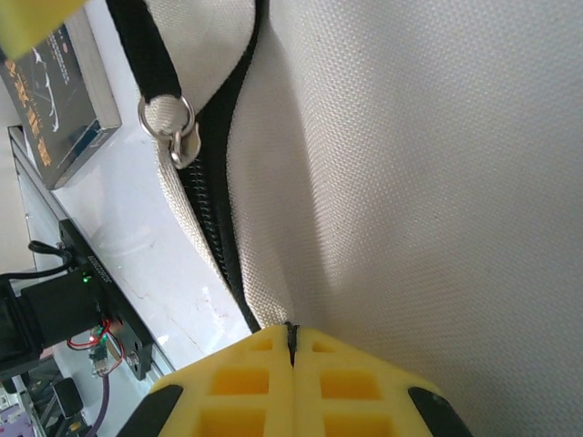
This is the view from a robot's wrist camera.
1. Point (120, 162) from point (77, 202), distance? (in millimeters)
142 millimeters.
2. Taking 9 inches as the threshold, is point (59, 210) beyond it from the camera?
Yes.
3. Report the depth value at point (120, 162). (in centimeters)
25.6 centimeters.
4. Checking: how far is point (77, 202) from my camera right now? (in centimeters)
36.0 centimeters.
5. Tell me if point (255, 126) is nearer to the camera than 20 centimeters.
Yes.
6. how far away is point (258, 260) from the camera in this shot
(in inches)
4.6 inches.
